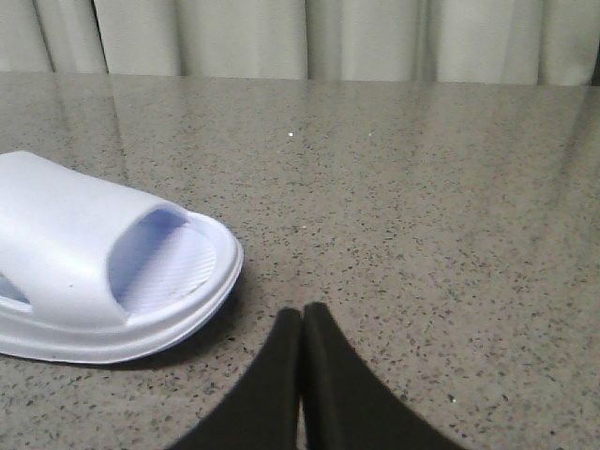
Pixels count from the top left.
Prompt: How far from the camera would you say the spot at column 468, row 179 is (mm)? Answer in a sentence.
Response: That's 340 mm.

Prompt: Seen from the camera, which is farther off, the spot at column 528, row 44 or the spot at column 118, row 217? Tell me briefly.
Response: Farther: the spot at column 528, row 44

Prompt: Quick one: the spot at column 508, row 202 or the spot at column 502, row 306, which is farther out from the camera? Tell me briefly.
Response: The spot at column 508, row 202, I'd say.

Prompt: distance from camera to the spot at column 320, row 15 (mm)? Tell me briefly.
Response: Roughly 573 mm from the viewpoint.

Prompt: The spot at column 52, row 47: less than 400 mm from camera? Reply YES or NO.
Response: NO.

Prompt: how far between the spot at column 508, row 202 and the spot at column 528, row 44
Use mm. Tell me briefly.
Response: About 364 mm, straight-line.

